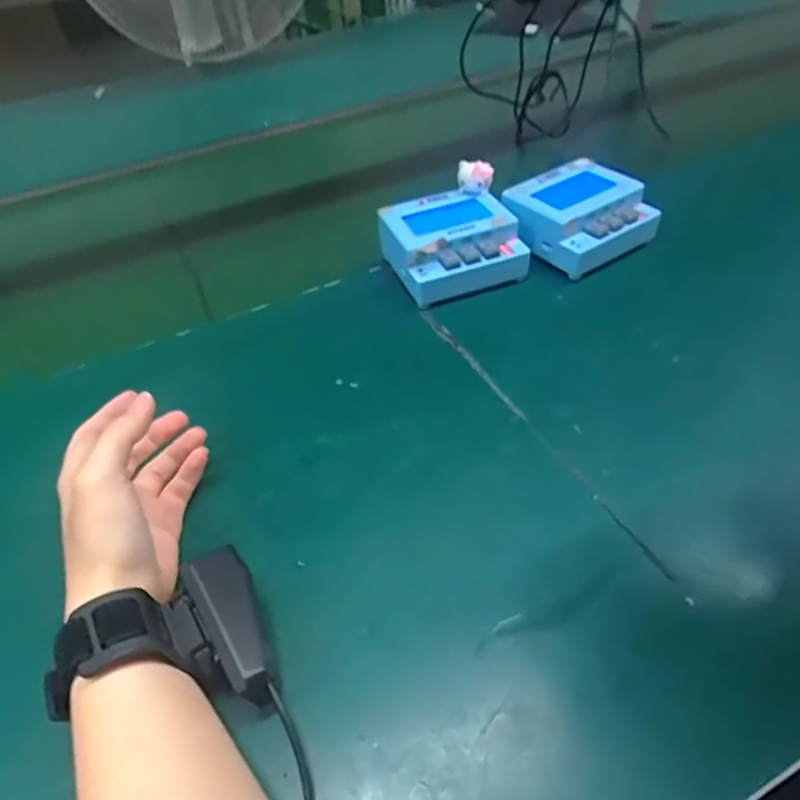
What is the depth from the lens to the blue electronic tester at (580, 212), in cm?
53.0
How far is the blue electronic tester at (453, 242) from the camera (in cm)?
51.5
